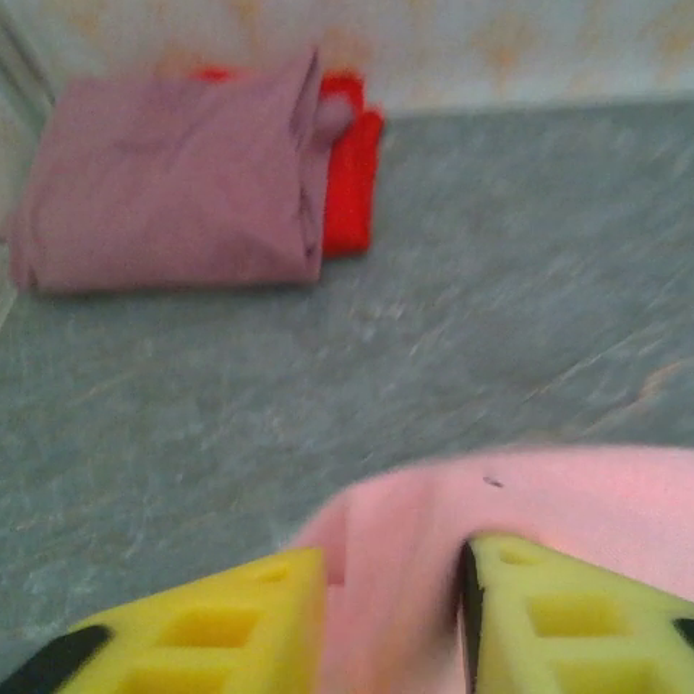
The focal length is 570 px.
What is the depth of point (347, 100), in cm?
45.1
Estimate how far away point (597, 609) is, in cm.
7.0
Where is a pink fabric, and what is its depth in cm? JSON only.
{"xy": [166, 181], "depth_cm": 39.6}
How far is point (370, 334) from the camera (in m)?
0.38
